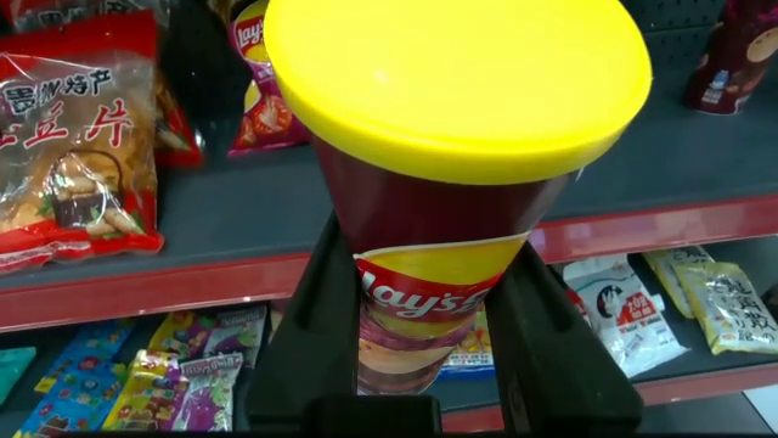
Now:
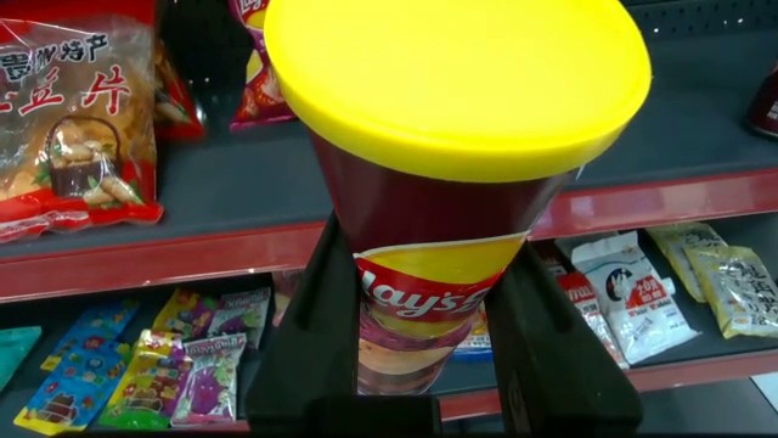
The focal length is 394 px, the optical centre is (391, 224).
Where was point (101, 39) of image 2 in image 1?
[105, 74]
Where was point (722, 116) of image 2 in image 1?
[702, 144]
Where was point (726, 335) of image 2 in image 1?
[714, 351]
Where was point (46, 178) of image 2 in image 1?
[50, 209]
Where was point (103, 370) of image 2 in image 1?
[99, 391]
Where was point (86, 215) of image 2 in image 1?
[88, 245]
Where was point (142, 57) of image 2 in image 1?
[144, 89]
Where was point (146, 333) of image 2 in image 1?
[142, 353]
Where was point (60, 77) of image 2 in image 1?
[64, 110]
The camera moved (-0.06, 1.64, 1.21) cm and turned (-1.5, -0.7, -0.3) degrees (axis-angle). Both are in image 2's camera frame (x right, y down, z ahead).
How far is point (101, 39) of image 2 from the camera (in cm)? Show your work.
Match in image 1: (105, 74)
Lens distortion: small
Corrected for the turn = (105, 74) rotated by (1.5, 0.7, 0.3) degrees = (110, 62)
Shift in y = 62 - 39 = 23 px
Pixels from centre = 62 - 224 = -162 px
Depth = (focal length * move down - pixels from centre * move ahead) / shift = (394 * 1.64 - (-162) * 1.21) / 23 = (646.16 - (-196.02)) / 23 = 842.18 / 23 = 36.6 cm
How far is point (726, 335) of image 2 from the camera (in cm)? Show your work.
Match in image 1: (714, 351)
Lens distortion: small
Corrected for the turn = (714, 351) rotated by (1.5, 0.7, 0.3) degrees = (719, 343)
Shift in y = 343 - 335 = 8 px, too small to triangulate
Estimated depth ≈ 66.3 cm
